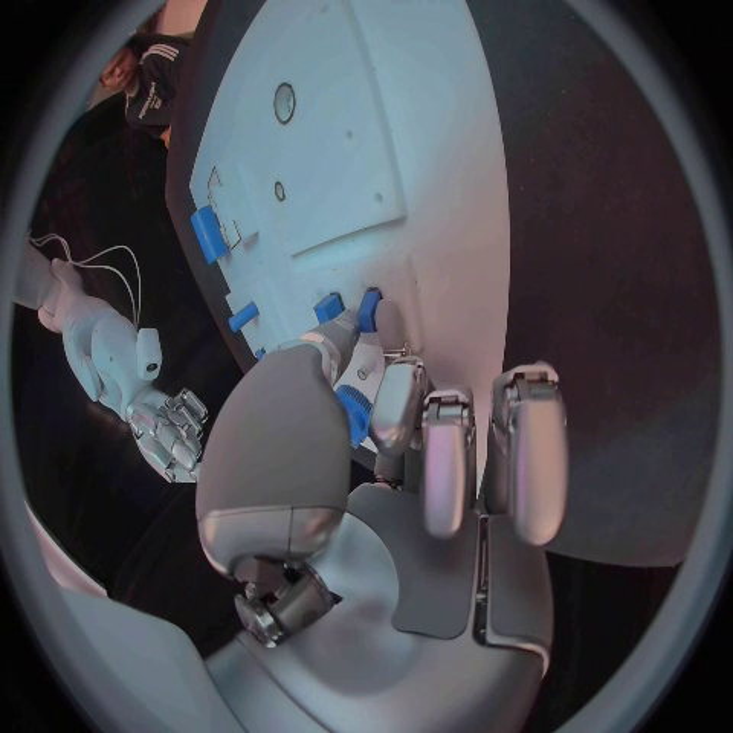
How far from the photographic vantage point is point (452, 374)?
0.135 meters

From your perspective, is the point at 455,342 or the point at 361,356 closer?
the point at 455,342

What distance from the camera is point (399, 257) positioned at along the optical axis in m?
0.109

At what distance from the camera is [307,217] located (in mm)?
122

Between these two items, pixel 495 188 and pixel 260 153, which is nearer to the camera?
pixel 495 188

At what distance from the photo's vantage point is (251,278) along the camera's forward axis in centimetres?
22.7

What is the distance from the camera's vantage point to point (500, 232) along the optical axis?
0.076 m

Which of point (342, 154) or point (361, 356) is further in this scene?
point (361, 356)

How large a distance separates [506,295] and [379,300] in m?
0.073

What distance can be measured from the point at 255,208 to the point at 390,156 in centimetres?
13.9

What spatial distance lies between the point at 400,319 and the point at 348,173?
0.075 meters

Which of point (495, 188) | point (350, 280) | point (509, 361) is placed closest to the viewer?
point (495, 188)

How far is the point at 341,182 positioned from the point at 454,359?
11.0cm

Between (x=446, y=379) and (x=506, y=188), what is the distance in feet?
0.335

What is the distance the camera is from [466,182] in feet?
0.236

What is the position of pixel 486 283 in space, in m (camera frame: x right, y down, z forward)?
(0.060, -0.035, 0.092)

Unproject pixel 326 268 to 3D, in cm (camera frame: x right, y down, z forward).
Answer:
(-3.1, -5.8, 14.2)

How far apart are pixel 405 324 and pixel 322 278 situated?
0.225ft

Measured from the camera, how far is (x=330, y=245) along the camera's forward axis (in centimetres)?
13.4

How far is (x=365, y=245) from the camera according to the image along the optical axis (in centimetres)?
11.9

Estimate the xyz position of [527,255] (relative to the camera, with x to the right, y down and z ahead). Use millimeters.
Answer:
(74, -42, 74)

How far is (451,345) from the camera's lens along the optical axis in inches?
4.85

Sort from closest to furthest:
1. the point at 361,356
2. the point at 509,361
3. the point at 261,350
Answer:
the point at 509,361
the point at 361,356
the point at 261,350
